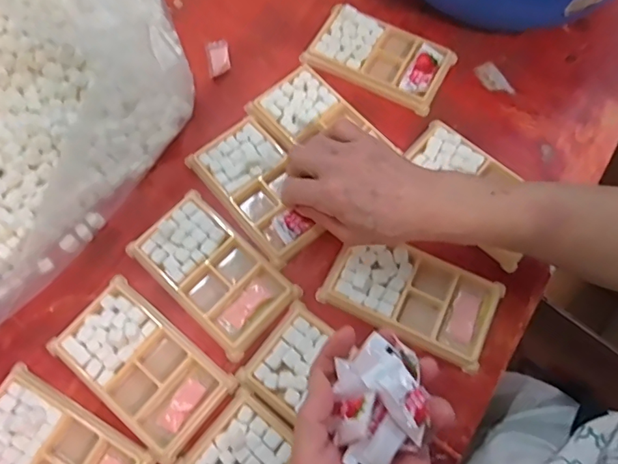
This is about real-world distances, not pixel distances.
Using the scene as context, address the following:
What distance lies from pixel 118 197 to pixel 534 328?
25.64 inches

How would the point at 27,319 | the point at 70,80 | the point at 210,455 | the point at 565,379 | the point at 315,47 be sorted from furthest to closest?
1. the point at 565,379
2. the point at 315,47
3. the point at 70,80
4. the point at 27,319
5. the point at 210,455

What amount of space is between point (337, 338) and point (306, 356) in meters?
0.071

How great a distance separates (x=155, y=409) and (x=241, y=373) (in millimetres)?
72

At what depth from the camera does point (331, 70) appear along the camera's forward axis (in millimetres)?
505

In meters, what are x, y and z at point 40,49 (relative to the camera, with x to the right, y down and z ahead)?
(-0.256, -0.175, 0.465)

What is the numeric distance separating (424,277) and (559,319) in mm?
374

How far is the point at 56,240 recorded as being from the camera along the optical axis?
0.425 meters

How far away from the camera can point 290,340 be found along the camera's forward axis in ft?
1.327

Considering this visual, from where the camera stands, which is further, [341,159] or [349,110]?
[349,110]

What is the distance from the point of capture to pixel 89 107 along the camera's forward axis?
1.440ft

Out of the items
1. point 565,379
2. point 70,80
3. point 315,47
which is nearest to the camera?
point 70,80

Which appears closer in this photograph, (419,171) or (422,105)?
(419,171)

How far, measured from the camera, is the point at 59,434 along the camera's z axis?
37.5cm

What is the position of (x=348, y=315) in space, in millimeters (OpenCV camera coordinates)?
(33, 70, 423)

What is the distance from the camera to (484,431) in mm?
453

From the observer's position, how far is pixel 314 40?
20.37 inches

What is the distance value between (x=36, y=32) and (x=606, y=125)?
550 millimetres

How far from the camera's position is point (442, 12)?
528 millimetres

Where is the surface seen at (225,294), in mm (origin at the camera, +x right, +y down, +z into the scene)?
(-70, 53, 417)

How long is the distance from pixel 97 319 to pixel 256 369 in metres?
0.139

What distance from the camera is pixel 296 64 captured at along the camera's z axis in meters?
0.512

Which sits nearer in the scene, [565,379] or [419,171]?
[419,171]
